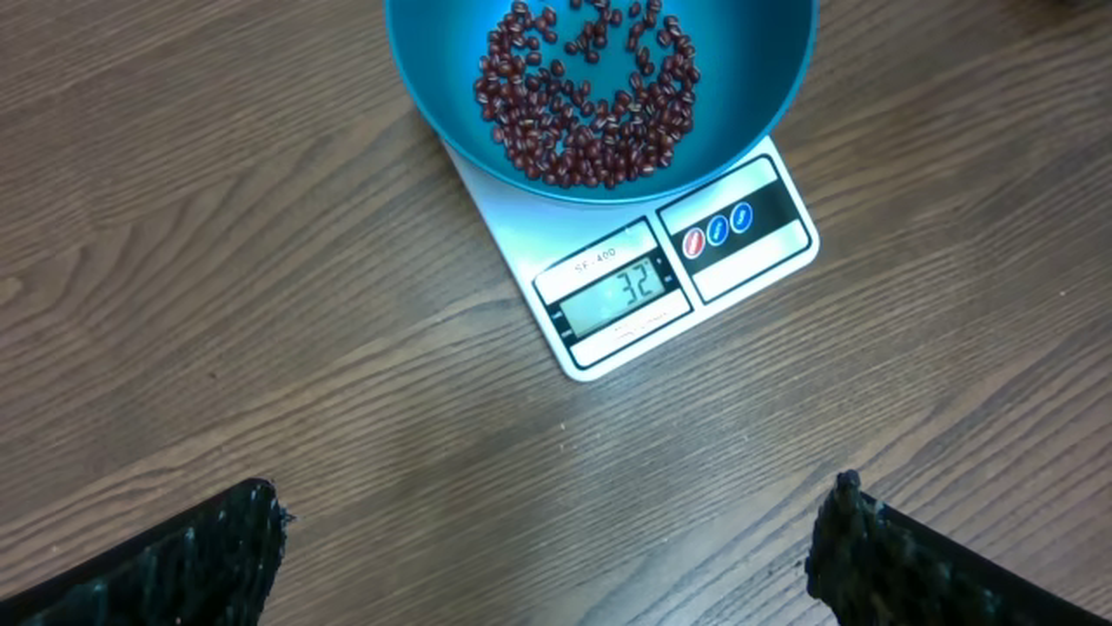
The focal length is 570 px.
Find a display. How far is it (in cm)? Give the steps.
Location: (631, 287)
Edges: (569, 321), (658, 273)
Size in the image = sqrt((658 - 569)^2 + (321 - 273)^2) = 101 px
Real size ≈ 5.2 cm
Distance = focal length * real size / size in the image = 570 * 5.2 / 101 = 29.3 cm
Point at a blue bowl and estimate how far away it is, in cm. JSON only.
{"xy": [751, 33], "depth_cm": 25.7}
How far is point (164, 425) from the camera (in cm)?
30.0
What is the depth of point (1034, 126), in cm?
32.0
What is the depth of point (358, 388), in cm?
30.2
